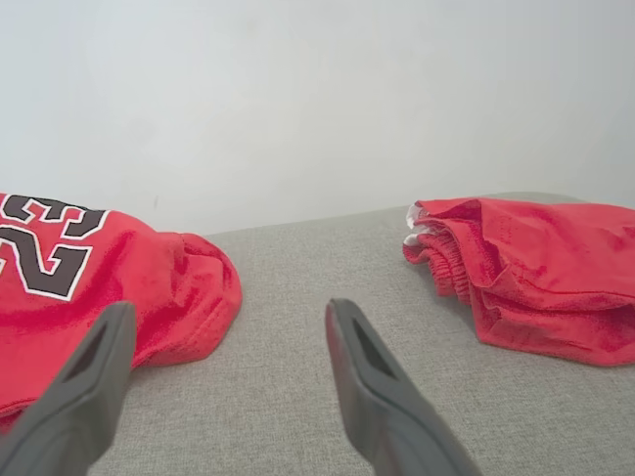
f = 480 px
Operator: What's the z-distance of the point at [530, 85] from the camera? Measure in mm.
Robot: 660mm
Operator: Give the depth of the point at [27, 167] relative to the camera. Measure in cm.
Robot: 61.0cm
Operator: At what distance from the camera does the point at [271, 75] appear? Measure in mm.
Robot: 616mm
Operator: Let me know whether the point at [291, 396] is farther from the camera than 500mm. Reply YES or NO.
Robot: NO
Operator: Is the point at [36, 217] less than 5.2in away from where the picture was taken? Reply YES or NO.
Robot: NO
